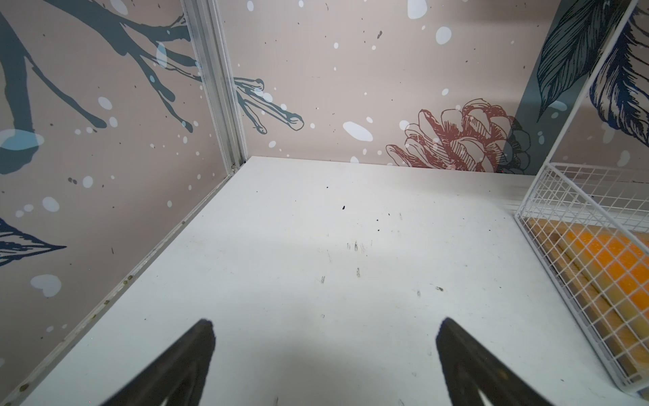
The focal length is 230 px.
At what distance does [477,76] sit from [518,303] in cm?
34.8

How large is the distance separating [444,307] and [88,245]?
15.52 inches

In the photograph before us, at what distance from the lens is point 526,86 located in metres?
0.389

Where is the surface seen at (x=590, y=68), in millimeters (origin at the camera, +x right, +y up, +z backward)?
(430, 194, -365)

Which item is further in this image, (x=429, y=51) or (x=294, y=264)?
(x=429, y=51)

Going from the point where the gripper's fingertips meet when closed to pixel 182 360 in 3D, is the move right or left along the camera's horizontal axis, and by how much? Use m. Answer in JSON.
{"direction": "left", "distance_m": 0.046}

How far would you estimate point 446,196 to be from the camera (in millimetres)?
365

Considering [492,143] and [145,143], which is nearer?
[145,143]

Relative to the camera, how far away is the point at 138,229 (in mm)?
323

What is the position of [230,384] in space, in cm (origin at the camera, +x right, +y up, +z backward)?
(-7.0, -13.2, -17.3)

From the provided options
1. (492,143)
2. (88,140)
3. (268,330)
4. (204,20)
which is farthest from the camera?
(492,143)

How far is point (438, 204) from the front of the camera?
0.348 metres

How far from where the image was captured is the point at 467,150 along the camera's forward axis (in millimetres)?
450

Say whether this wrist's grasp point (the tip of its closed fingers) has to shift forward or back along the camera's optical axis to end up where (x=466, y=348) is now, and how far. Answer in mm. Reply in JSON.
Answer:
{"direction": "back", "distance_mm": 19}

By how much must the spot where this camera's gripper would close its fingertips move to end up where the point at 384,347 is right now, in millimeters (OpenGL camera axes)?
(53, -67, -99)

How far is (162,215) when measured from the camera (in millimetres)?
359

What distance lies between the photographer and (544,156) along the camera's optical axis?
0.433m

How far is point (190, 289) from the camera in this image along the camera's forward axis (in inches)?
9.42

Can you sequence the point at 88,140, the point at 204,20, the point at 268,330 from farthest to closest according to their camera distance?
the point at 204,20
the point at 88,140
the point at 268,330

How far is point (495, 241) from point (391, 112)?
271 millimetres

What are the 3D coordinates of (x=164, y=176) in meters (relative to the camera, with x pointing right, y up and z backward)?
(-0.251, 0.032, -0.359)

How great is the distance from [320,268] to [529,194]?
0.287 m

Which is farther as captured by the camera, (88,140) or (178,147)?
(178,147)

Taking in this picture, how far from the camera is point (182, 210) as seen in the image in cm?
40.0

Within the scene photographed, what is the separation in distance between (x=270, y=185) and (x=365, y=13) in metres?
0.308

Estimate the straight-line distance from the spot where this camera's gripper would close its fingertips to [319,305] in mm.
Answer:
138

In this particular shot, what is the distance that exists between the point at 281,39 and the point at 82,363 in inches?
18.31
